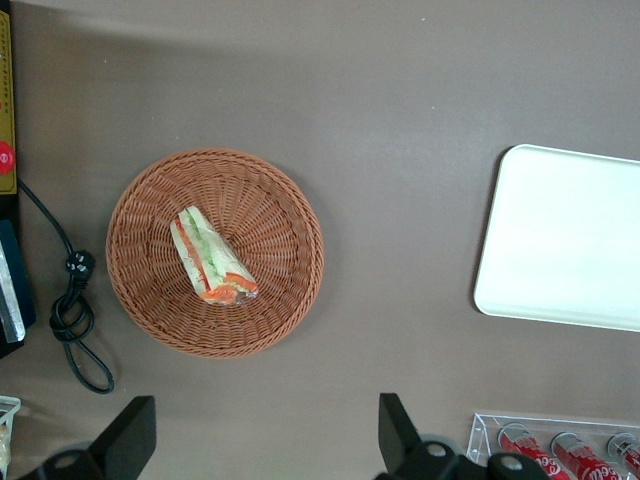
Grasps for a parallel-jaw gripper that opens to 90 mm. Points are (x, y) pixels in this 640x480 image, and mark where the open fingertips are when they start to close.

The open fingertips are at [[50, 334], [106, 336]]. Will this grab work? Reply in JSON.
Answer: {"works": true}

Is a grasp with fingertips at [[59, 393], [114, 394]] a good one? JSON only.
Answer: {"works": false, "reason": "slips"}

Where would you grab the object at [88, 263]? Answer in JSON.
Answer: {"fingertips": [[47, 322], [108, 323]]}

